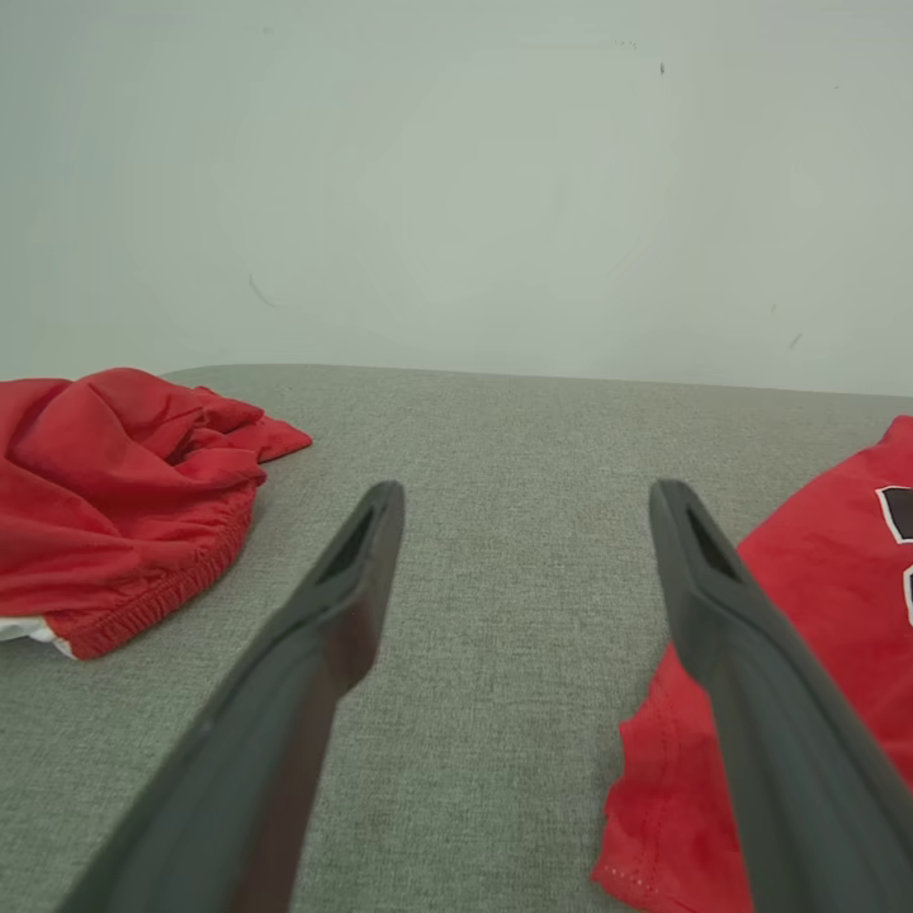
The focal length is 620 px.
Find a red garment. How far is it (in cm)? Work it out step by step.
Location: (93, 471)
Edges: (75, 655), (135, 370)
Apparent size = √((135 − 75)² + (655 − 370)²) = 291 px
Physical size ≈ 11.7 cm
Depth = focal length × physical size ÷ apparent size = 620 × 11.7 ÷ 291 = 24.9 cm
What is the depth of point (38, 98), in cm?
55.8
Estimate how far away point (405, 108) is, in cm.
55.8
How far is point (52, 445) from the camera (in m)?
0.22
